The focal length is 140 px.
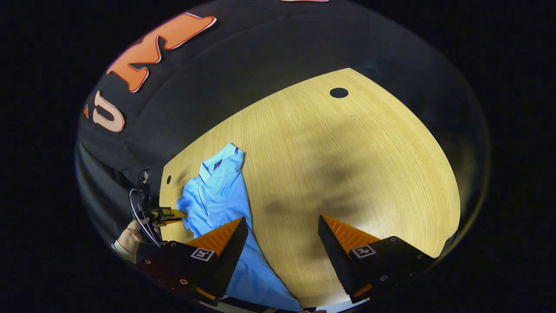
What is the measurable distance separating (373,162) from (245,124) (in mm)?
387

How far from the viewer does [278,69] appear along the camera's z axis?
35.2 centimetres

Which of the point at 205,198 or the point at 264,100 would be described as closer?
the point at 205,198

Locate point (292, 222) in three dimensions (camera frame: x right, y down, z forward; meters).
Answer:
(0.025, 0.131, 0.234)

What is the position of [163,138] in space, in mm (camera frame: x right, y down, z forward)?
(-522, -109, 464)

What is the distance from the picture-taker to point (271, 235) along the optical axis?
0.780ft

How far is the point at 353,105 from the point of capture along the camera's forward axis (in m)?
0.285

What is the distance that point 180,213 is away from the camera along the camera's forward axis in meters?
0.344

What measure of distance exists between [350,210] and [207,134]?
590mm

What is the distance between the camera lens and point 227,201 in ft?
1.035

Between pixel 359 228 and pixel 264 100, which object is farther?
pixel 264 100

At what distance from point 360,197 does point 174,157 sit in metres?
0.848

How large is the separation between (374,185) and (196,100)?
552mm

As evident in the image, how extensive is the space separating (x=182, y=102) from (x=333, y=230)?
53.8cm

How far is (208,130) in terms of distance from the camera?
541 mm

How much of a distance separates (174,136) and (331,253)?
0.682 metres

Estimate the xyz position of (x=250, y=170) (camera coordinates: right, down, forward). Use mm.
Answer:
(-69, 28, 336)

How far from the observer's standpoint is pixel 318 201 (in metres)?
0.232

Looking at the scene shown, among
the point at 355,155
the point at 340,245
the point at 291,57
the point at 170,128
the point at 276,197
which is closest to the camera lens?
the point at 340,245

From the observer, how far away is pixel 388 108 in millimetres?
233

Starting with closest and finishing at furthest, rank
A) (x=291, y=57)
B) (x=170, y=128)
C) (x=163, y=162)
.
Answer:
(x=291, y=57), (x=170, y=128), (x=163, y=162)

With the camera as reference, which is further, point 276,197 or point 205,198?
point 205,198

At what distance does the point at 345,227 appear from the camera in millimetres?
106
